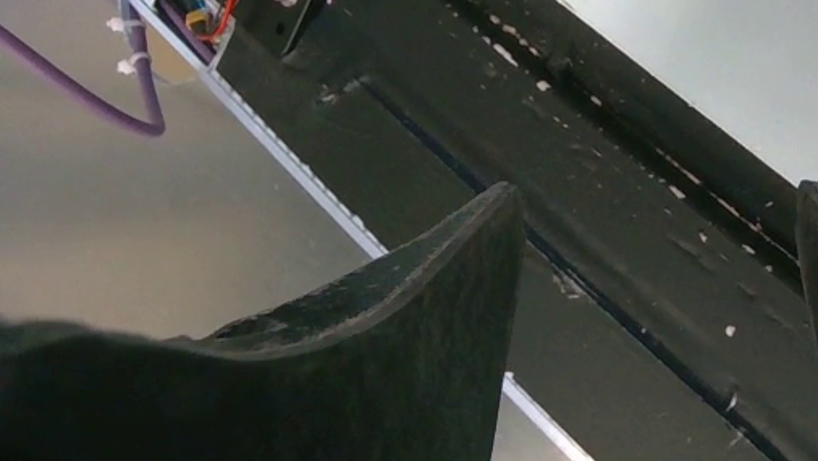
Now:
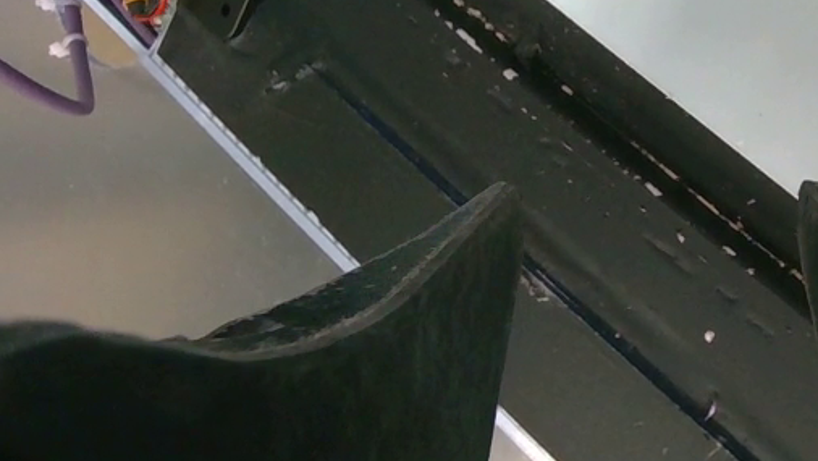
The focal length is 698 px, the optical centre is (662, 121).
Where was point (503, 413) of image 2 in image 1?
[533, 406]
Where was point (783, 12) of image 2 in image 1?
[797, 25]
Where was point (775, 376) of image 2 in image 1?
[792, 368]
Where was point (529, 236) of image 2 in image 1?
[560, 238]
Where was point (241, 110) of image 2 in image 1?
[292, 122]
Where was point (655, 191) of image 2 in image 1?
[679, 194]
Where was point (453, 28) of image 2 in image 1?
[490, 43]
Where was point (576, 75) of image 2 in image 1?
[604, 86]
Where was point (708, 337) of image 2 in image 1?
[729, 331]
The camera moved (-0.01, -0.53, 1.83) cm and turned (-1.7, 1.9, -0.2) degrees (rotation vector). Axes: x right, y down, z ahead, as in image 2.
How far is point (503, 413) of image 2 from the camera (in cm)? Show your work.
In image 1: (533, 406)
Lens distortion: small
With the camera's turn undone = (533, 406) rotated by (1.7, -1.9, 0.2) degrees = (510, 383)
Shift in y = 383 - 413 = -30 px
Pixels from centre = 383 - 121 = 262 px
Depth = (focal length * move down - pixels from centre * move ahead) / shift = (698 * (-0.53) - 262 * 1.83) / (-30) = (-369.94 - 479.46) / (-30) = -849.4 / (-30) = 28.3 cm
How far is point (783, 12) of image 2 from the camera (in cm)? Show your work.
In image 1: (797, 25)
Lens distortion: small
With the camera's turn undone = (797, 25) rotated by (1.7, -1.9, 0.2) degrees = (774, 5)
Shift in x = 774 - 783 = -9 px, too small to triangulate
Depth: about 24.6 cm
